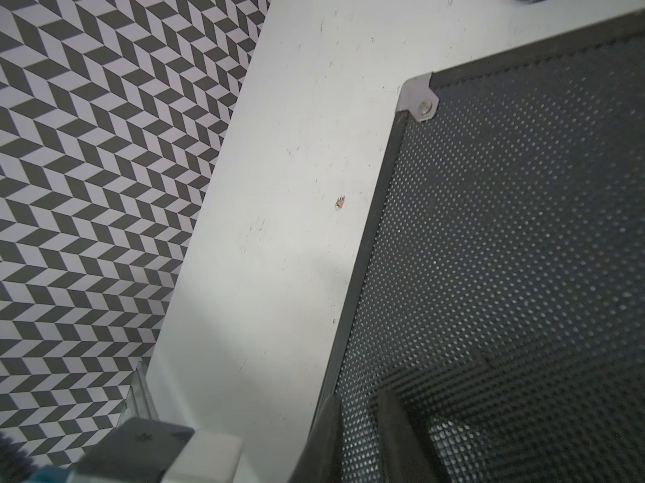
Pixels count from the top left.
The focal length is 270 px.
the point at <463, 350> depth value:
8.7 centimeters
camera depth of the point at <508, 81>:
10.1 centimeters
the point at <213, 328> depth from viewpoint:
30.8 centimeters
camera range to the point at <546, 229>:
8.0 centimeters
shallower of the point at <248, 409> and the point at <400, 211>:
the point at <400, 211>
camera-to-point at <261, 360> distance:
22.7 centimeters
